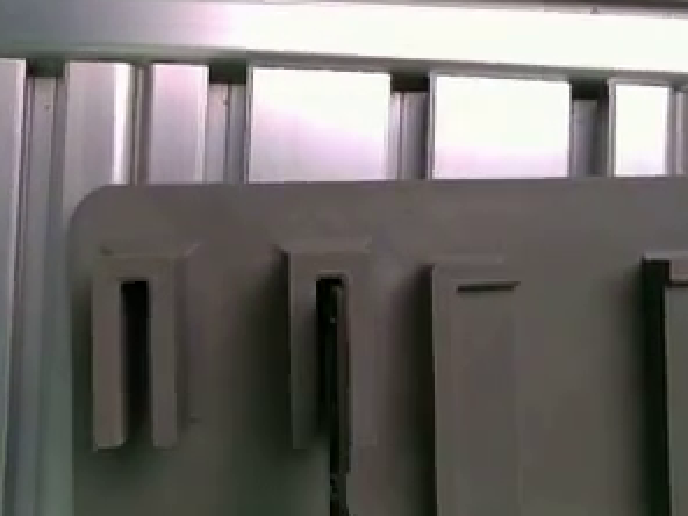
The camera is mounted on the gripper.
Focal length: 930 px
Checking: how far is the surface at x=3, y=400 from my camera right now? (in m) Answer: 0.192 meters.
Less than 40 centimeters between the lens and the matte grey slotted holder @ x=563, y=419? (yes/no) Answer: Yes.
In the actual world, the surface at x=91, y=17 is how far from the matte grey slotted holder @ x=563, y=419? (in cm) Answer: 13.2 centimeters.
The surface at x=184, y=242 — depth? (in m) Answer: 0.190 meters.
